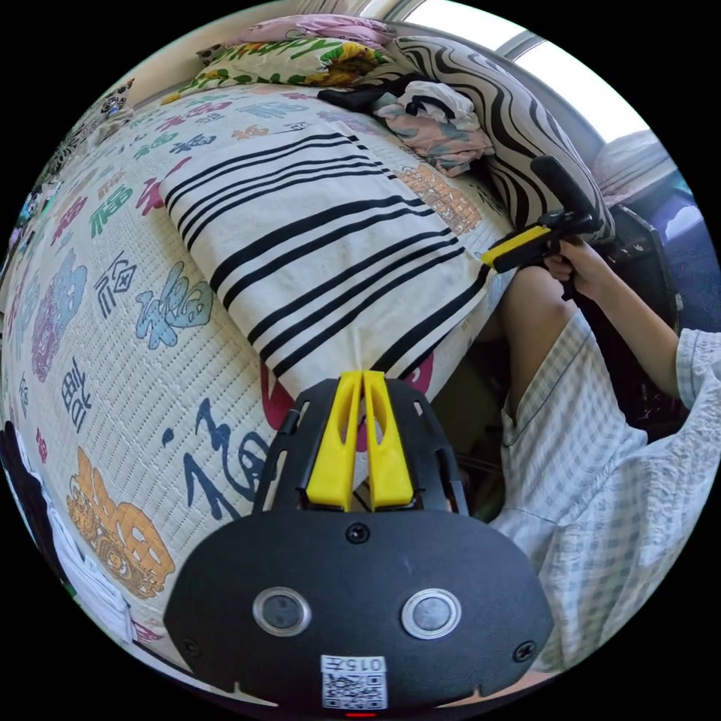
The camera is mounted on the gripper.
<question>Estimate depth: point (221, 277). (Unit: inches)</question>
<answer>5.7</answer>
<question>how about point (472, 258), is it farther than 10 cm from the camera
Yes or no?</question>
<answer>Yes</answer>
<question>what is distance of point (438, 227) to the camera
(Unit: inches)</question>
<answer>9.8</answer>
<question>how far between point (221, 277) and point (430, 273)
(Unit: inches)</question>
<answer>8.4</answer>
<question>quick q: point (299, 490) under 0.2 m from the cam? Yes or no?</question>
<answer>Yes</answer>
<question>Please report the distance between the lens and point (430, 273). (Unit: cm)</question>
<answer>22.1</answer>
